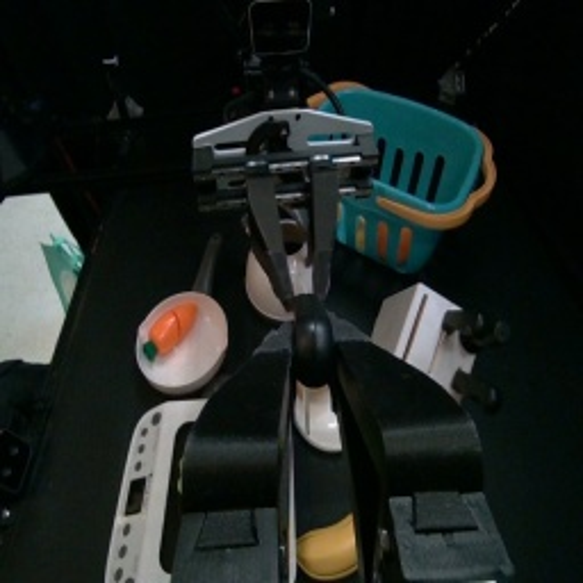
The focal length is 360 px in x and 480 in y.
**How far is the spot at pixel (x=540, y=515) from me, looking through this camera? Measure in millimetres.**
About 339 mm from the camera.

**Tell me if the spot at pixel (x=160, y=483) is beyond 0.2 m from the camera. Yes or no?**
Yes

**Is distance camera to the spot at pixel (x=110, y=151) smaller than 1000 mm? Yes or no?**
Yes

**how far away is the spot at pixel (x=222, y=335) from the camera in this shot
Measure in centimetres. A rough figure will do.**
It's roughly 46 cm from the lens.

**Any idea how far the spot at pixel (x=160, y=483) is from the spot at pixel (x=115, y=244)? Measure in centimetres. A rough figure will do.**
Roughly 36 cm in a straight line.

